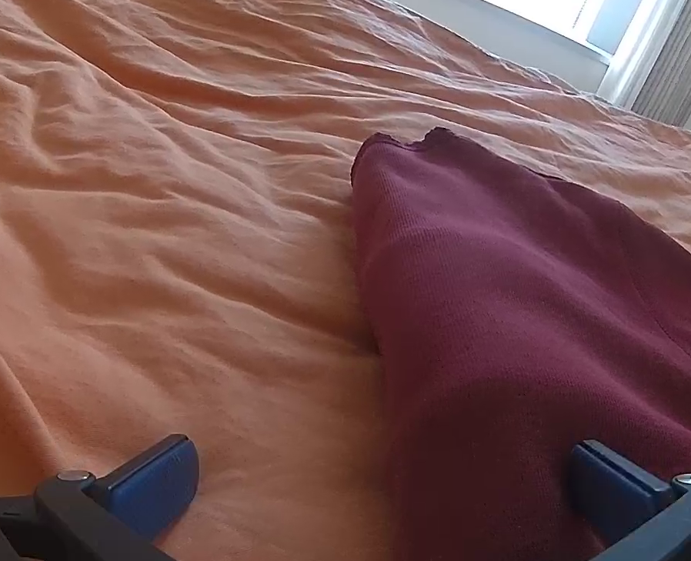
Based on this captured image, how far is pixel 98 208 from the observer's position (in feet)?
0.765

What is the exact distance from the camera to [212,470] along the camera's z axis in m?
0.151

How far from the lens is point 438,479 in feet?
0.452

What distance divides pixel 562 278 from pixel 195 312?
140 millimetres

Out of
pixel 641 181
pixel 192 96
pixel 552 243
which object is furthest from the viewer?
pixel 641 181

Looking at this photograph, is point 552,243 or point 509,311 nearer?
point 509,311

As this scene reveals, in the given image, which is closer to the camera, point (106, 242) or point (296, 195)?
point (106, 242)

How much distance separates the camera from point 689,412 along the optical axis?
17.5 centimetres

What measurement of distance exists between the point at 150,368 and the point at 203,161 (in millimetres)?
159

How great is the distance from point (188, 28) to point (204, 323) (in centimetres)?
39.1

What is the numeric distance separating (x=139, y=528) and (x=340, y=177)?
0.260 m

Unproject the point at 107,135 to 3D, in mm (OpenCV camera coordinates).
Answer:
(-126, -77, 280)

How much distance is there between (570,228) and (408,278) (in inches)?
4.66

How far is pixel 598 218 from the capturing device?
0.930 ft

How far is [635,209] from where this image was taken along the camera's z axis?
1.611ft

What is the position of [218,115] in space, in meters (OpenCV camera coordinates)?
(-0.086, -0.110, 0.369)

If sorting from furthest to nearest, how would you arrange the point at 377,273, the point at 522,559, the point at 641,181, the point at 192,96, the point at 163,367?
the point at 641,181 > the point at 192,96 > the point at 377,273 > the point at 163,367 > the point at 522,559

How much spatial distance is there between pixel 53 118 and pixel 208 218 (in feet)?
0.408

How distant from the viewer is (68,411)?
0.143 meters

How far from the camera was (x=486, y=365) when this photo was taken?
0.154 meters

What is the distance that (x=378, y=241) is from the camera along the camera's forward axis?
231 mm

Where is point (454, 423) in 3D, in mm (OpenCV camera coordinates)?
(28, 37, 145)

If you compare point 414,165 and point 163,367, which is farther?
point 414,165
